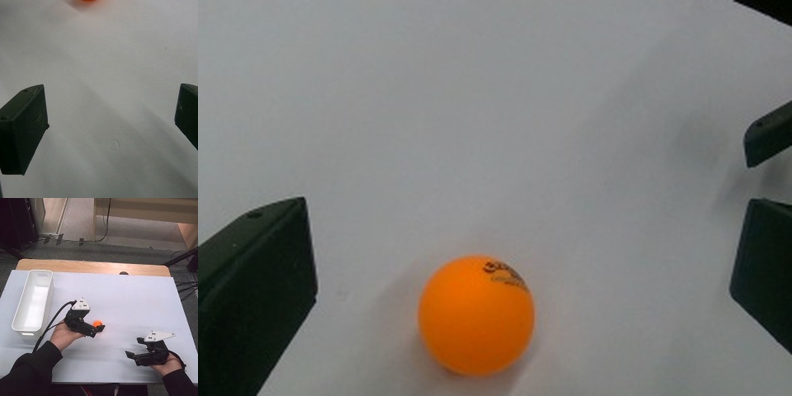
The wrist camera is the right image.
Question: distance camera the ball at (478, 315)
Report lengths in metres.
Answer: 0.134

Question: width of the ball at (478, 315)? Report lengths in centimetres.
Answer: 3.8

